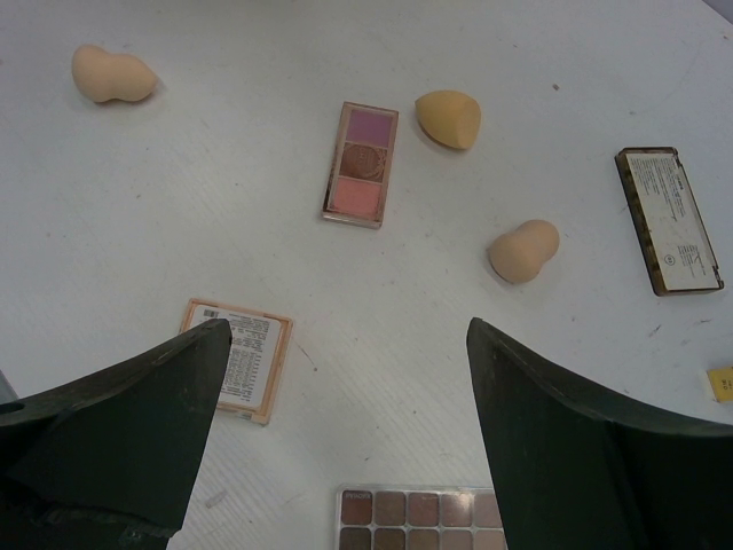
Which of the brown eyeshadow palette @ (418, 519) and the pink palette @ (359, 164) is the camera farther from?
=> the pink palette
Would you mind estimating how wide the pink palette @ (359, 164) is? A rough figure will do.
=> 4 centimetres
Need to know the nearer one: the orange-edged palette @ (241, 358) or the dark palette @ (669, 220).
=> the orange-edged palette
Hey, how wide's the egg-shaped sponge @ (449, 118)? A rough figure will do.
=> 5 centimetres
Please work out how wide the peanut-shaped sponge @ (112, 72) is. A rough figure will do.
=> 4 centimetres
